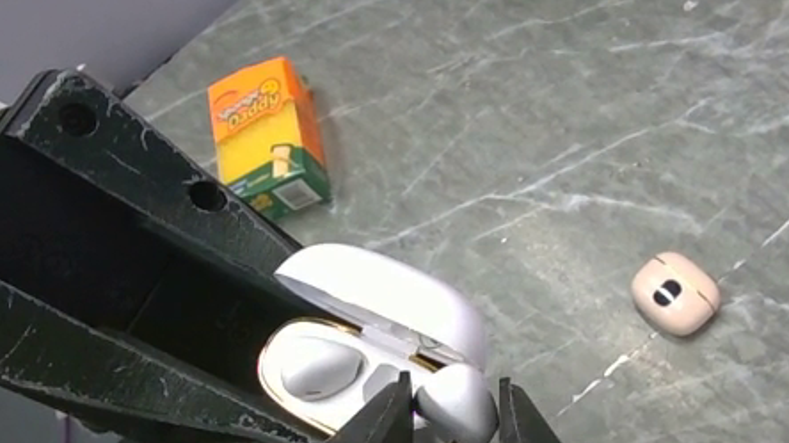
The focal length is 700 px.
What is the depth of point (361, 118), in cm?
58.6
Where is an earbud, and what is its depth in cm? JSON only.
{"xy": [455, 401], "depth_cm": 14.0}
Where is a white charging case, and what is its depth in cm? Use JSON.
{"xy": [404, 317], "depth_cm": 14.6}
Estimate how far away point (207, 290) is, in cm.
20.2
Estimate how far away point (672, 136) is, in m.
0.505
